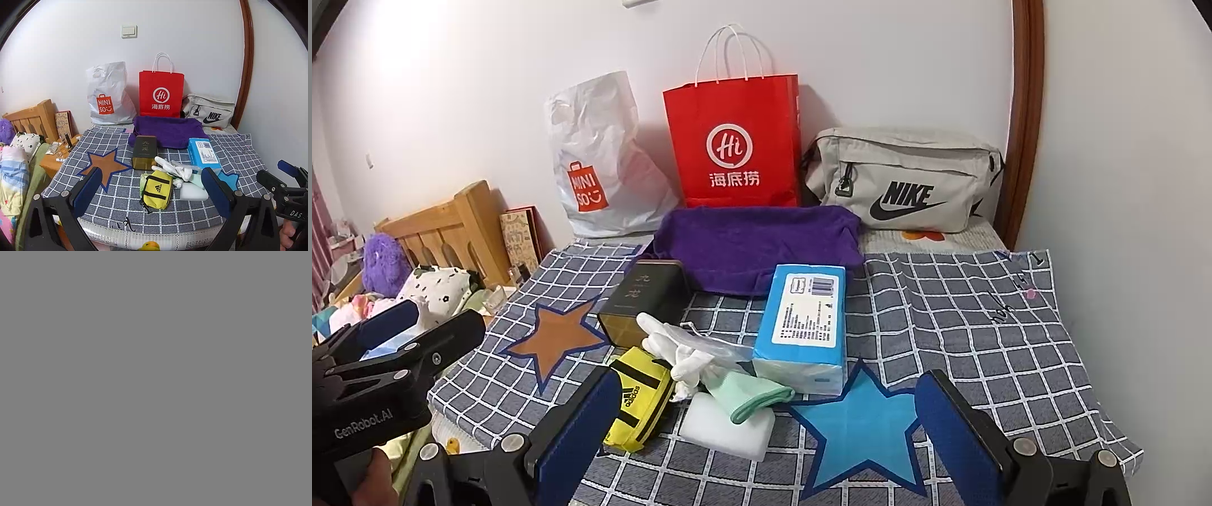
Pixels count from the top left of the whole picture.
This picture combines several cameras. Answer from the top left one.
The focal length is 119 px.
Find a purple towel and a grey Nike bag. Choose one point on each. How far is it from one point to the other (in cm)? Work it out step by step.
Purple towel: pixel (167, 131), depth ≈ 57.1 cm
Grey Nike bag: pixel (209, 112), depth ≈ 60.6 cm
Difference in the image plane ≈ 27.6 cm
Depth difference = 60.6 − 57.1 = 3.5 cm
Straight-line distance = √(difference in the image plane² + depth difference²) = √(27.6² + 3.5²) = 27.8 cm
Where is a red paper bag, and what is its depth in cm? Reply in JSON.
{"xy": [161, 93], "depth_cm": 57.8}
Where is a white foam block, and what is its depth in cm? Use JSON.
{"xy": [193, 192], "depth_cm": 28.5}
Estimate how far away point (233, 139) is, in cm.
55.8
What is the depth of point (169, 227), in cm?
22.5
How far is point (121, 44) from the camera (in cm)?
52.1
